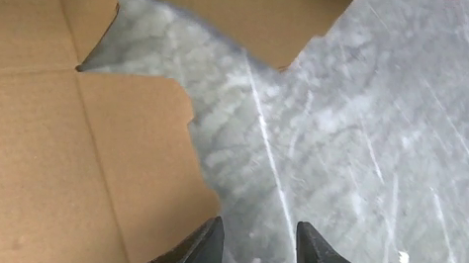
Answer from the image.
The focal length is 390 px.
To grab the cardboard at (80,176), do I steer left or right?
left
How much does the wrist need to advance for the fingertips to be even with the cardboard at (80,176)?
2.3 cm
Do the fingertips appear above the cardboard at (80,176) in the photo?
no
